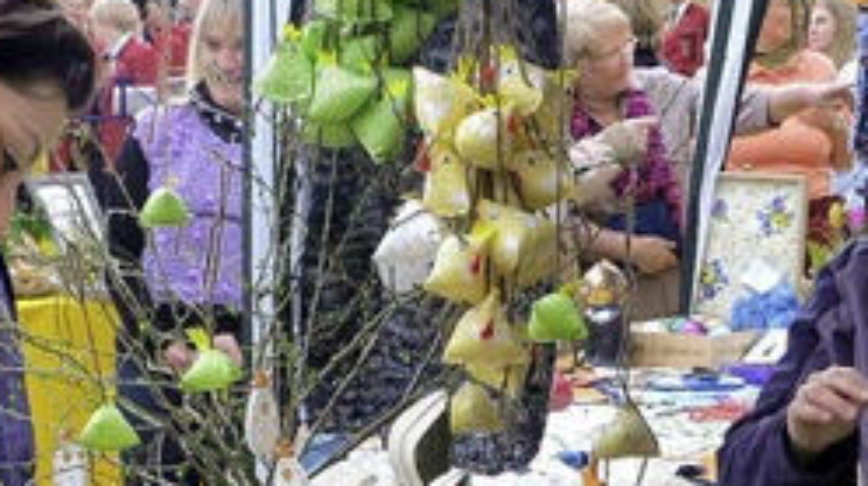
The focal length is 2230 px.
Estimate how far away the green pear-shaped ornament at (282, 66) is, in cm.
313.1
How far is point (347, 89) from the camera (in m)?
3.102
